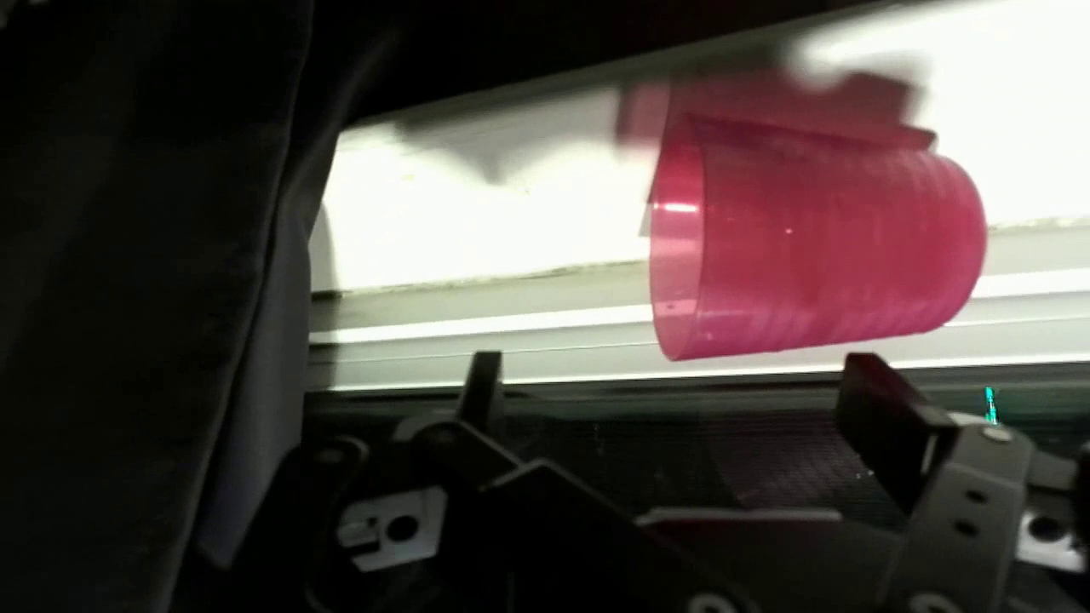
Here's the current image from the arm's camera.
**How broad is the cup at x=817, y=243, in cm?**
Just about 6.4 centimeters.

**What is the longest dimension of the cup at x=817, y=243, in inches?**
About 4.2 inches.

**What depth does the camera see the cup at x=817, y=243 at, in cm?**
17.3 centimeters from the camera.

